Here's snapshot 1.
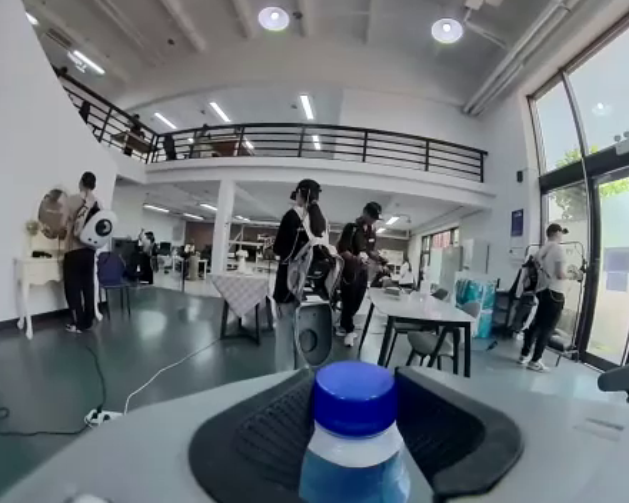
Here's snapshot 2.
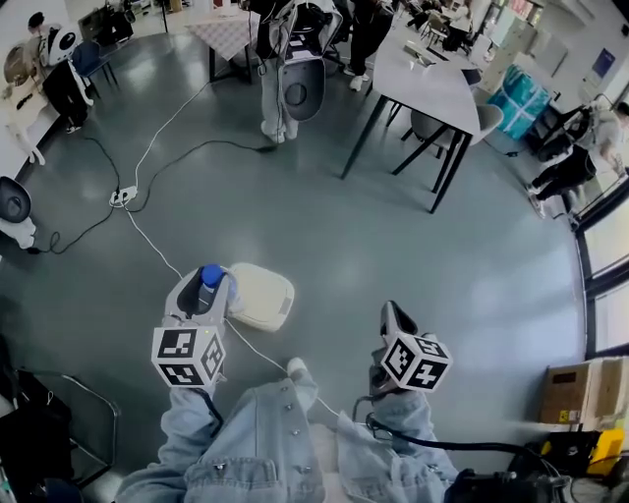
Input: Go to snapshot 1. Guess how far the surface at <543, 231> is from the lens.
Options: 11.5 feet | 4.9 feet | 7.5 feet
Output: 7.5 feet
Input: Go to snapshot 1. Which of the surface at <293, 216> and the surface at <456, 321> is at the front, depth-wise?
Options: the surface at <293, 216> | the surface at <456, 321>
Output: the surface at <456, 321>
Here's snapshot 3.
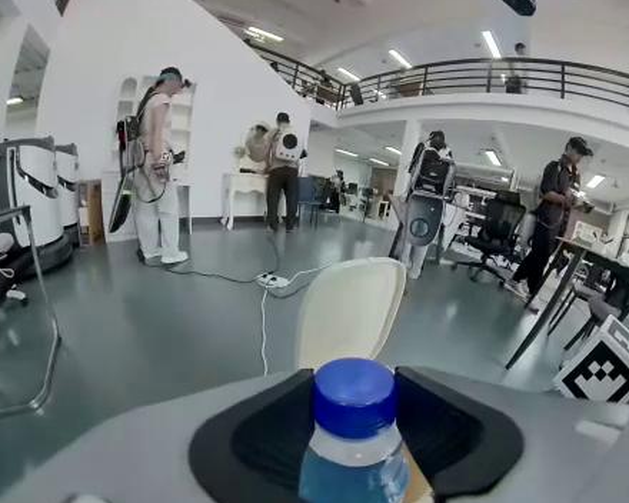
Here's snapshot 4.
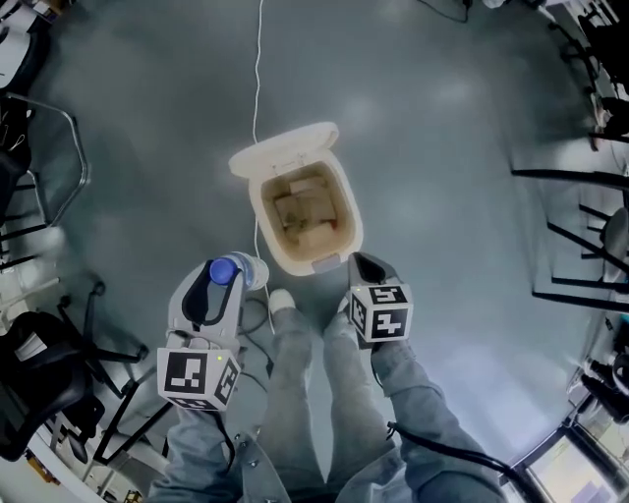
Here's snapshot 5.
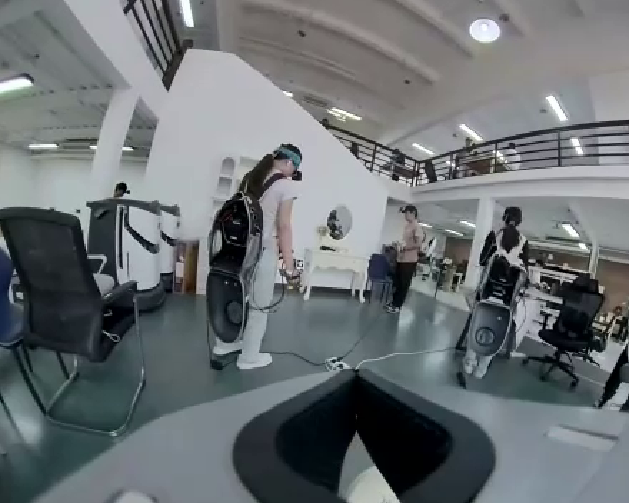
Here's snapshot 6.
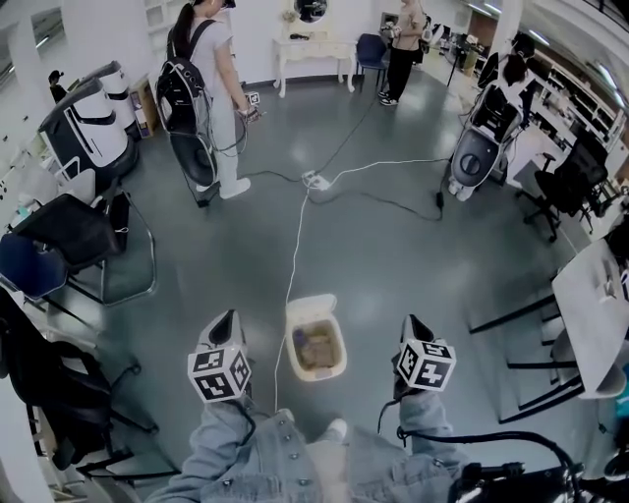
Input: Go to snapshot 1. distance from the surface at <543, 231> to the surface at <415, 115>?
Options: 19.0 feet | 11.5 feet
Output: 11.5 feet
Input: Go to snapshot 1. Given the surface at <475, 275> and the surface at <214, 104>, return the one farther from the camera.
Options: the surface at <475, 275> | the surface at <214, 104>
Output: the surface at <214, 104>
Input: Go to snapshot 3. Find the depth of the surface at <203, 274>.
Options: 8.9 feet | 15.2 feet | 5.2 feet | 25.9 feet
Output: 5.2 feet
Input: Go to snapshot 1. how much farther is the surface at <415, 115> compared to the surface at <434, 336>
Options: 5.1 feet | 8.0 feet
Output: 8.0 feet
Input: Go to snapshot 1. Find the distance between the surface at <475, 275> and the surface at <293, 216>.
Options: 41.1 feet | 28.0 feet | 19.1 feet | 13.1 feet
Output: 13.1 feet
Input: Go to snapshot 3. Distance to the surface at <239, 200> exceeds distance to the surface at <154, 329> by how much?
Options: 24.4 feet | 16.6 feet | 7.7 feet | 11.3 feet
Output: 7.7 feet
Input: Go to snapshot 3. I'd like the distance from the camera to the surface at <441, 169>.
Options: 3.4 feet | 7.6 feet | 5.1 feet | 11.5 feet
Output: 5.1 feet
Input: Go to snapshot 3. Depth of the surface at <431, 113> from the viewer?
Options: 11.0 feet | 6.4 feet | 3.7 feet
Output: 11.0 feet
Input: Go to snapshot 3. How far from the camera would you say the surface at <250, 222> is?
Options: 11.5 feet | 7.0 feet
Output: 11.5 feet
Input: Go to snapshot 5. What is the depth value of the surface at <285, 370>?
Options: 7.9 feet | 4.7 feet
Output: 4.7 feet
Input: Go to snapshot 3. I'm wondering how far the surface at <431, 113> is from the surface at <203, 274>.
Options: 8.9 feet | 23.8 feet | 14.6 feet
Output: 14.6 feet
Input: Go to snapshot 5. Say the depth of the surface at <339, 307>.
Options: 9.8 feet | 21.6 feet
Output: 9.8 feet
